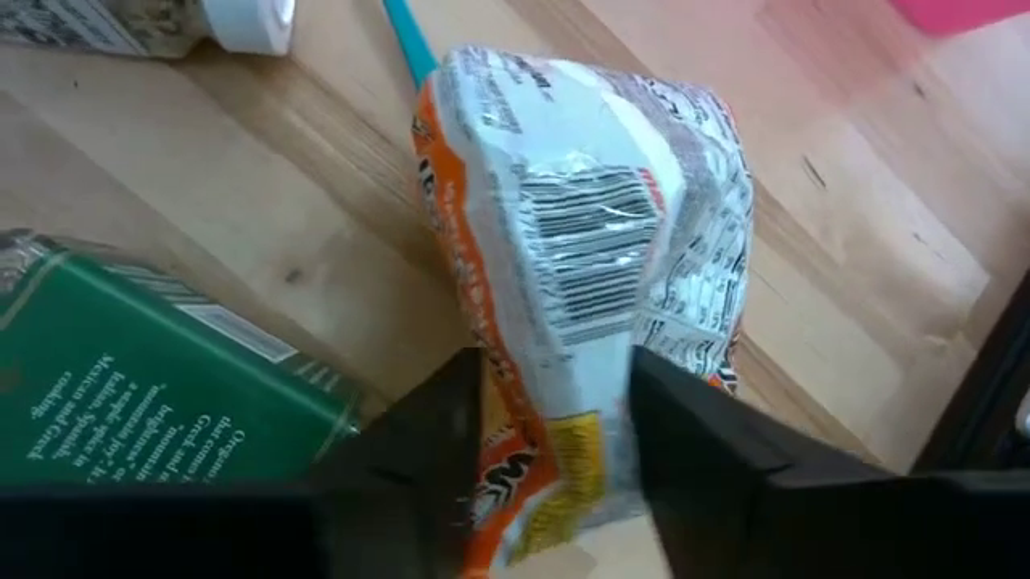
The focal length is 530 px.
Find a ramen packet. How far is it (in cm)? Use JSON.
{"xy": [585, 177], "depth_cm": 9.1}
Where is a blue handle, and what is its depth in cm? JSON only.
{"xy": [416, 50], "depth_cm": 15.2}
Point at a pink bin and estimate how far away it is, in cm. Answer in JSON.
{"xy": [945, 23], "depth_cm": 19.2}
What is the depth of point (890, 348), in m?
0.192
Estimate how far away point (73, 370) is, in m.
0.096
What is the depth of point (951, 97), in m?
0.202
